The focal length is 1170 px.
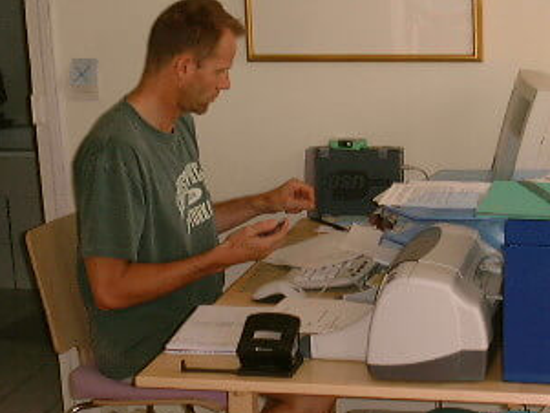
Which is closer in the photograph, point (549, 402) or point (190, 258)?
point (549, 402)

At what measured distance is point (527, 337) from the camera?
2.09 m

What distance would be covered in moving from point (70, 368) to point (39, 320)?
1443 mm

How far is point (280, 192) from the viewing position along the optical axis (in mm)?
3023

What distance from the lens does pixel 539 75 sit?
113 inches

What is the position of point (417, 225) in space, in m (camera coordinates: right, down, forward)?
(0.31, 0.04, 2.52)

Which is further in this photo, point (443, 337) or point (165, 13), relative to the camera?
point (165, 13)

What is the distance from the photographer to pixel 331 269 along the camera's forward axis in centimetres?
266

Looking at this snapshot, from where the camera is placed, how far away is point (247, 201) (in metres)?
3.13

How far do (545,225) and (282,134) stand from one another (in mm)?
1417

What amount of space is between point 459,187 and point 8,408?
2158 millimetres

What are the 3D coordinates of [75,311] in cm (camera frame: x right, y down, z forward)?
(-50, 26, 297)

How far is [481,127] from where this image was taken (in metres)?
3.22

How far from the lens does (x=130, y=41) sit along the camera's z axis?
3.42m

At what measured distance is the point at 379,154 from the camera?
10.4ft

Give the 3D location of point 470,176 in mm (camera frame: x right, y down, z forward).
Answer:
(506, -78, 3003)

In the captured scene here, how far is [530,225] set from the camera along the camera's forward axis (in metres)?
2.04

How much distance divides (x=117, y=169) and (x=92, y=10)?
931 mm

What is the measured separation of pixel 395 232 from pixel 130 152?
2.07ft

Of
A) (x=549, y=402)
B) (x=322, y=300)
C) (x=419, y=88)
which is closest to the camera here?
(x=549, y=402)

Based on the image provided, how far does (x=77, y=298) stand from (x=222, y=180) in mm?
646

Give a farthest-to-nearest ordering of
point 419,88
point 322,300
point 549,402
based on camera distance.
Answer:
point 419,88
point 322,300
point 549,402

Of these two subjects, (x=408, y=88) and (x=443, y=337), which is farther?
(x=408, y=88)
